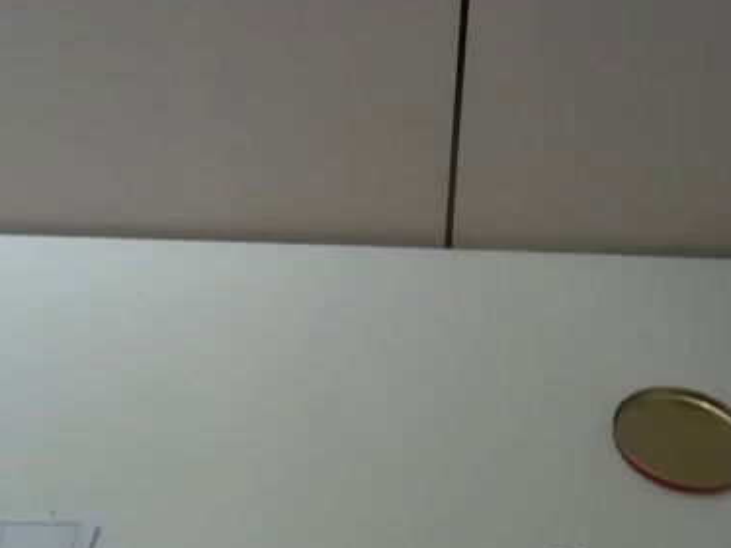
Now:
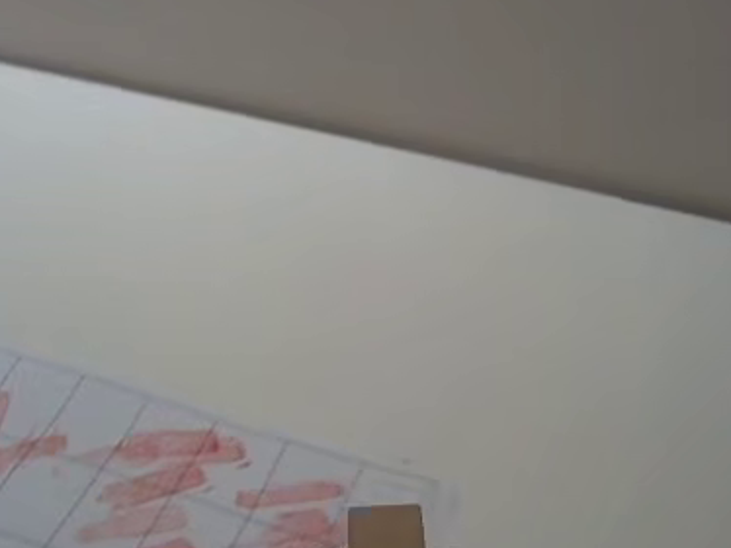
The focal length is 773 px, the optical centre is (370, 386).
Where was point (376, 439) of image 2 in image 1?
[22, 499]
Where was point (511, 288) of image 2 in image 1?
[158, 340]
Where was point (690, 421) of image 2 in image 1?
[316, 423]
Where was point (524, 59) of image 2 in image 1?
[140, 140]
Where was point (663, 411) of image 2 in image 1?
[292, 420]
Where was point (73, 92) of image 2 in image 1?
out of view
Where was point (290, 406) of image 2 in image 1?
out of view
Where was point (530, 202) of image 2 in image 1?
[180, 264]
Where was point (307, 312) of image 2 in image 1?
out of view
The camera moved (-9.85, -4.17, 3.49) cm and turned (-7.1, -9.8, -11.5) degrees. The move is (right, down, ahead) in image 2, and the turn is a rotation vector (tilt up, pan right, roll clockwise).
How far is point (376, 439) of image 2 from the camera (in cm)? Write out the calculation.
Same point in image 1: (22, 499)
Lens distortion: small
With the camera's turn undone = (22, 499) rotated by (7.1, 9.8, 11.5) degrees = (167, 345)
Disparity in x = 167 - 376 = -209 px
Pixels from centre = 167 - 370 = -203 px
Depth = (focal length × move right - pixels from centre × move ahead) / disparity = (773 × (-9.85) - (-203) × 3.49) / (-209) = (-7614.05 - (-708.47)) / (-209) = -6905.58 / (-209) = 33.0 cm
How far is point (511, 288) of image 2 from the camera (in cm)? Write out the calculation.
Same point in image 1: (158, 340)
Lens distortion: small
With the camera's turn undone = (158, 340) rotated by (7.1, 9.8, 11.5) degrees = (315, 218)
Disparity in x = 315 - 511 = -196 px
Pixels from centre = 315 - 370 = -55 px
Depth = (focal length × move right - pixels from centre × move ahead) / disparity = (773 × (-9.85) - (-55) × 3.49) / (-196) = (-7614.05 - (-191.95)) / (-196) = -7422.1 / (-196) = 37.9 cm
